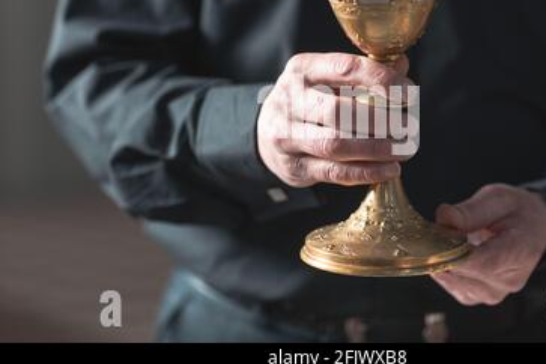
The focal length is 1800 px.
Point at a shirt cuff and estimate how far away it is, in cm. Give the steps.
Pixel: (242, 152)
Endpoints: (209, 91), (276, 215)
Size in the image = √((276 - 209)² + (215 - 91)²) = 141 px
True size ≈ 10.6 cm
Depth = focal length · true size / size in the image = 1800 · 10.6 / 141 = 135.3 cm
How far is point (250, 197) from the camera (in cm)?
141.8
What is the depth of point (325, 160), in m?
1.19
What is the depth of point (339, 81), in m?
1.17
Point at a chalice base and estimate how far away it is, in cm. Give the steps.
Pixel: (384, 239)
Endpoints: (306, 241), (465, 239)
Size in the image = √((465 - 306)² + (241 - 239)²) = 159 px
True size ≈ 10.8 cm
Depth = focal length · true size / size in the image = 1800 · 10.8 / 159 = 122.3 cm
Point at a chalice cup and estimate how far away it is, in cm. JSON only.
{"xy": [382, 33], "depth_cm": 118.6}
